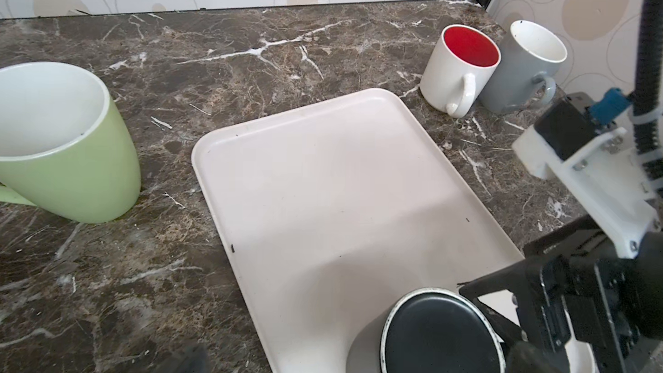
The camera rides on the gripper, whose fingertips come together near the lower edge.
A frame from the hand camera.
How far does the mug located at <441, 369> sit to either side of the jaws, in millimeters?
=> Right 51 millimeters
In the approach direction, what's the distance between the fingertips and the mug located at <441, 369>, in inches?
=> Approximately 2.1 inches
